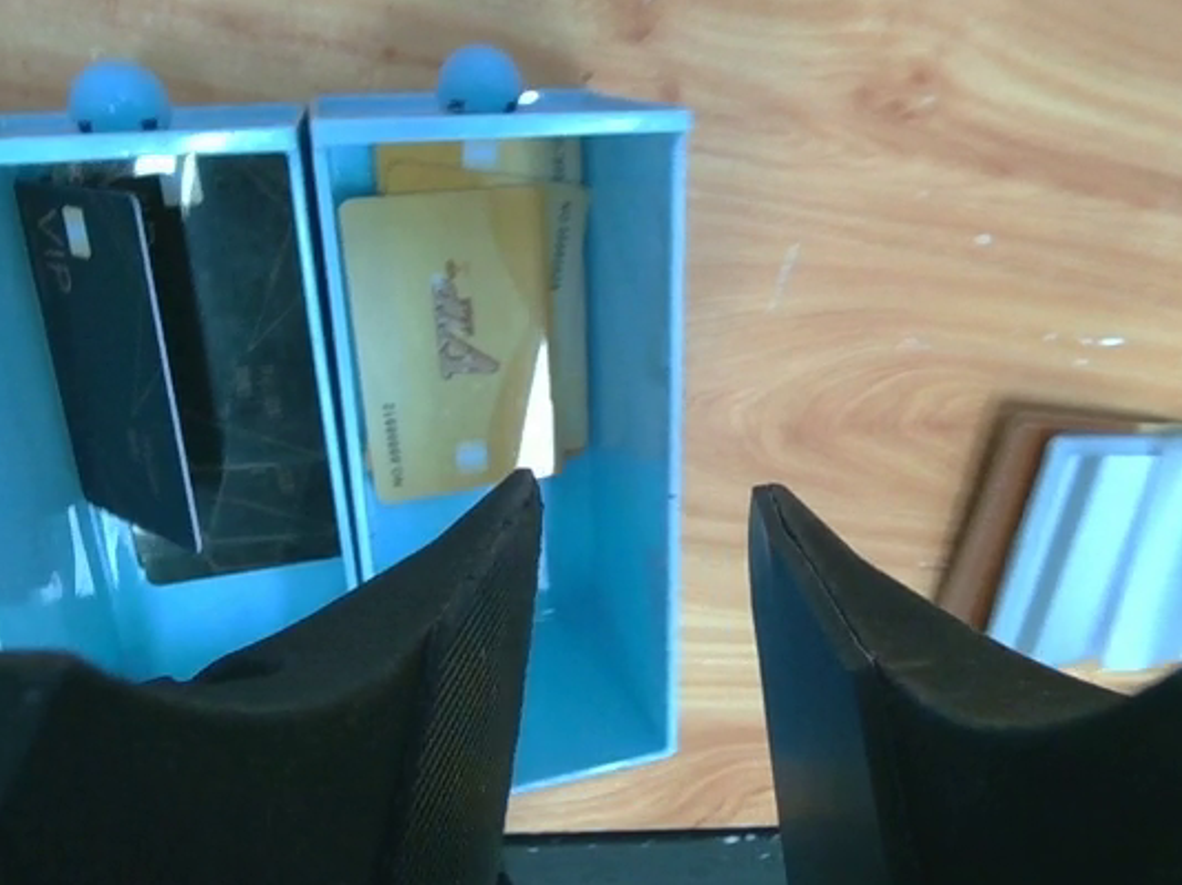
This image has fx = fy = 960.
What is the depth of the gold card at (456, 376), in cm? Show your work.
Actual size ≈ 8.4 cm
Edge pixels: (441, 193), (466, 487)
Size in pixels = sqrt((466 - 441)^2 + (487 - 193)^2) = 295 px
Depth = focal length * actual size / size in pixels = 960 * 8.4 / 295 = 27.3 cm
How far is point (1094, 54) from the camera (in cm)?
30.0
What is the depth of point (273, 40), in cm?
23.7
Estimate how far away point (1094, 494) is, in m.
0.34
